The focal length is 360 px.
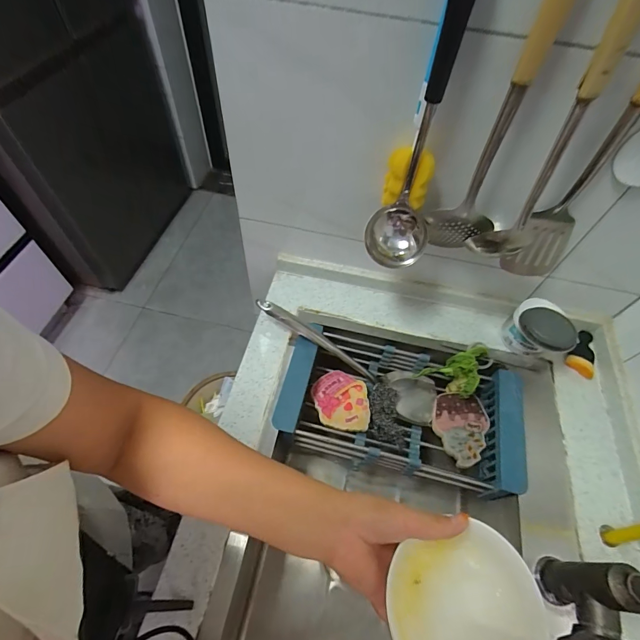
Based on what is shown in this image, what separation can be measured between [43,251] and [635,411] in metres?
1.65

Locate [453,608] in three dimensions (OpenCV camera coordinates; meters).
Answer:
(0.119, 0.257, 0.323)

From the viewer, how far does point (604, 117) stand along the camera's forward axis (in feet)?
1.23

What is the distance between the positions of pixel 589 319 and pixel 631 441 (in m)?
0.21

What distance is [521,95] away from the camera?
37.4cm

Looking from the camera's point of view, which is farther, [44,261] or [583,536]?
[44,261]

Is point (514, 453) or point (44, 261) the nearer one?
point (514, 453)

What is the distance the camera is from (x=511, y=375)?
0.61m

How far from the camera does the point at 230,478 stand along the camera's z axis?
0.30 m

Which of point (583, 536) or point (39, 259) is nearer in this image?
point (583, 536)

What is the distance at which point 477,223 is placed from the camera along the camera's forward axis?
1.578ft

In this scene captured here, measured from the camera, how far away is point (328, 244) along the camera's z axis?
642mm

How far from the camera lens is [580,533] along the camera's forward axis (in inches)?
19.35

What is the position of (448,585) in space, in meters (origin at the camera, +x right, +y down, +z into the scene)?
(0.118, 0.245, 0.335)

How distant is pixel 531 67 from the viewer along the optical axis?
1.162ft

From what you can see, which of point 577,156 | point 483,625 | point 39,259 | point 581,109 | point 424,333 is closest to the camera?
point 483,625

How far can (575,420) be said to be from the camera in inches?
22.50

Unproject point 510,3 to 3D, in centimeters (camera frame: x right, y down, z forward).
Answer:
(17.8, -29.7, 34.0)

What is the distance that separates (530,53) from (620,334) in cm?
49.0

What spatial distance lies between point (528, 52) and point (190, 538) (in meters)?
0.65

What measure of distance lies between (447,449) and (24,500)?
1.809 ft

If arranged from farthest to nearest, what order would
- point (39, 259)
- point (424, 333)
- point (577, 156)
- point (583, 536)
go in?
point (39, 259)
point (424, 333)
point (583, 536)
point (577, 156)

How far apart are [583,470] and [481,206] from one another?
412 mm
